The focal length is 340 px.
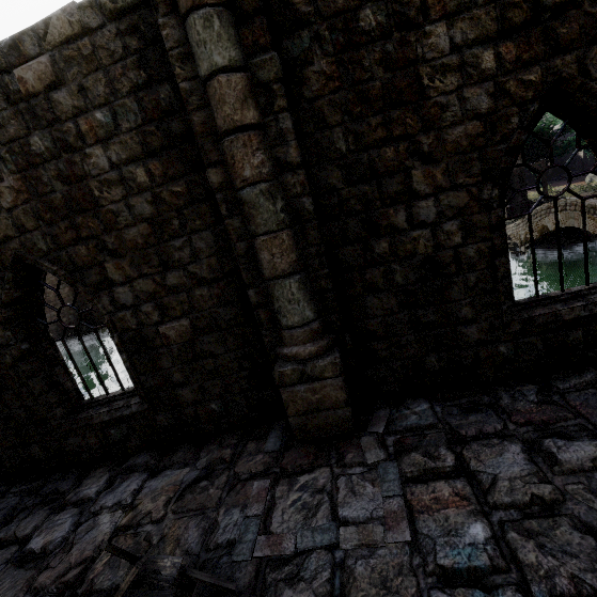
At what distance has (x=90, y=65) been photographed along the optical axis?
471 cm

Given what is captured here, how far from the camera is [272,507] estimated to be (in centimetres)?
453

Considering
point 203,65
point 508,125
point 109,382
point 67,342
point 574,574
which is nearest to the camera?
point 574,574

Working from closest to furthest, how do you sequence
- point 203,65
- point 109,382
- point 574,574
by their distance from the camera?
point 574,574 < point 203,65 < point 109,382

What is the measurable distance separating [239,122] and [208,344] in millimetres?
3532

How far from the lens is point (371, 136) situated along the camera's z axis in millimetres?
4711

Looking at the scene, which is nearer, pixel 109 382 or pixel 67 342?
pixel 109 382

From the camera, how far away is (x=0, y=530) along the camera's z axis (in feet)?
19.2

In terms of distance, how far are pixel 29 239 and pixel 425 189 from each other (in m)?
6.25

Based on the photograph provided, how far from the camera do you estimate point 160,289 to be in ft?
18.7

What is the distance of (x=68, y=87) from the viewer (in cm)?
483

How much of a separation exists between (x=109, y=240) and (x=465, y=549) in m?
6.13

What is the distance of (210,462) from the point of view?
578 centimetres

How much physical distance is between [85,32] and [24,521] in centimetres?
768

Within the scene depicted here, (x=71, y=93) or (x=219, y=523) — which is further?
(x=71, y=93)

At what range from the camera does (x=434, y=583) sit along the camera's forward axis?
320cm

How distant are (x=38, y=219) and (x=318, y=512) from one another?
235 inches

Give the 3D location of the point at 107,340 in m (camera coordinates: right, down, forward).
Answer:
(-16.22, 3.53, 29.22)

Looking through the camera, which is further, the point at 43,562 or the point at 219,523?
the point at 43,562

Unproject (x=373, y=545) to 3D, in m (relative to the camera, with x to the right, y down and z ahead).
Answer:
(0.79, 2.61, 3.65)

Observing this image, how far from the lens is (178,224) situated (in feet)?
17.5

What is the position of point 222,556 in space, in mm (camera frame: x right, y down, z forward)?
(-894, 3054, 4100)

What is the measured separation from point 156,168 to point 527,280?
25.0 meters
